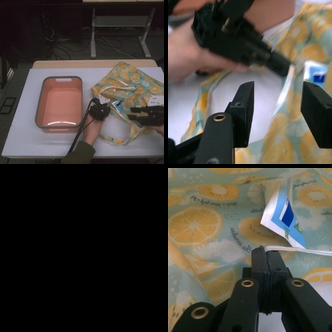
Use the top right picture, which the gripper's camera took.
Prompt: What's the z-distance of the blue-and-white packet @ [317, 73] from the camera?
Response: 0.205 meters

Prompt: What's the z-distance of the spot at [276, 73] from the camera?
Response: 0.210 meters

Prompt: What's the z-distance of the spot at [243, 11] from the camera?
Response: 0.150 meters

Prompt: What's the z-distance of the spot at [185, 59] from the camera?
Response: 0.190 meters

